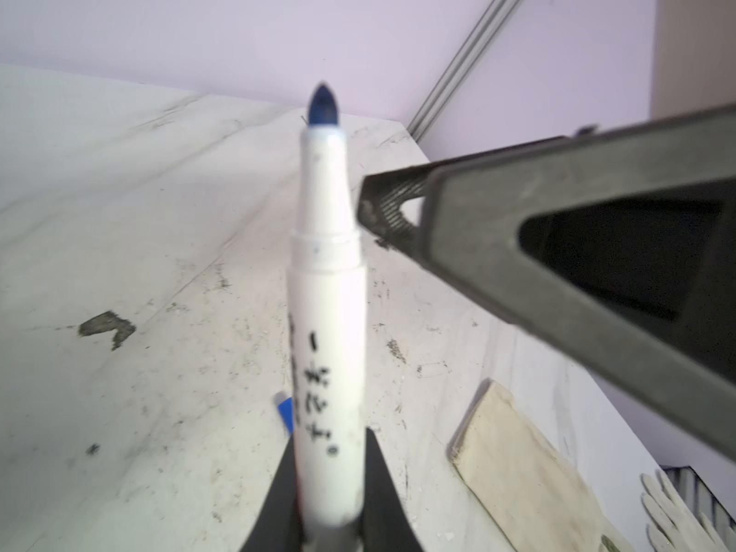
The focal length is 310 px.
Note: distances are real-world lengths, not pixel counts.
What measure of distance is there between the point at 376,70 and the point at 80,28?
40.0 centimetres

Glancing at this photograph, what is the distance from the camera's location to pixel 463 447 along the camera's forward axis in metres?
0.312

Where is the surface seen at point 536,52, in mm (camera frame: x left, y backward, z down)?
(-278, -549, -351)

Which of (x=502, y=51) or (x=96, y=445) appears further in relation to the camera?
(x=502, y=51)

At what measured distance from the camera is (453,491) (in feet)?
0.956

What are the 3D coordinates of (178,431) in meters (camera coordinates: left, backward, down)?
(0.127, -0.196, 0.097)

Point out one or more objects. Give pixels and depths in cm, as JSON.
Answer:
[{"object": "table", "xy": [91, 215], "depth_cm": 23.0}, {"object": "pen", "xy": [326, 306], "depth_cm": 5.3}]

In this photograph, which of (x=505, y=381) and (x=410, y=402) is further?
(x=505, y=381)

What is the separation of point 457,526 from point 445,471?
0.038 metres

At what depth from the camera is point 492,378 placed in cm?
40.1

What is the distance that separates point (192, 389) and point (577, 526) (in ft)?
1.281

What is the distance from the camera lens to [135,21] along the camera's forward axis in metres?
0.287

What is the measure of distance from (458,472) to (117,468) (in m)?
0.273

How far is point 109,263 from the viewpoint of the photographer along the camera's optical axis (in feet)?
0.723

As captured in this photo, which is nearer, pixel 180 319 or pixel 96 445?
pixel 96 445

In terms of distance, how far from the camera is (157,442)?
7.35 inches

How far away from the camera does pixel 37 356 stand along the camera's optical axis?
0.172 meters

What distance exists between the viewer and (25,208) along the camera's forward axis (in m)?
0.205
